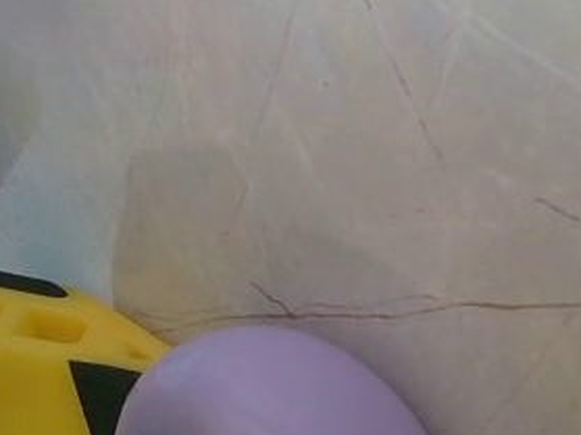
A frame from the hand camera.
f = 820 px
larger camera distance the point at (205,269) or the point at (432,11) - the point at (205,269)
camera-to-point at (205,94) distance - 113 mm
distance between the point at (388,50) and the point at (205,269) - 47 mm
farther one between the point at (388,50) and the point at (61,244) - the point at (61,244)
